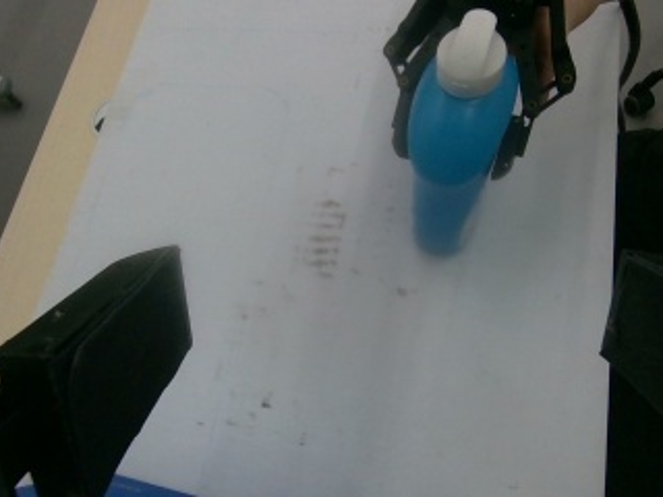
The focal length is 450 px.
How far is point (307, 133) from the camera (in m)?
0.431
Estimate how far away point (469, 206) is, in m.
0.290
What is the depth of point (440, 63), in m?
0.214
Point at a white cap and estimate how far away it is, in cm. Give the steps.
Pixel: (471, 56)
Endpoints: (450, 34), (499, 79)
Span in the image = sqrt((499 - 450)**2 + (79 - 34)**2) = 67 px
True span ~ 3.1 cm
Distance = focal length * true span / span in the image = 450 * 3.1 / 67 = 20.8 cm
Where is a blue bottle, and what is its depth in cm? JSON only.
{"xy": [467, 88], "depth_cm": 21.3}
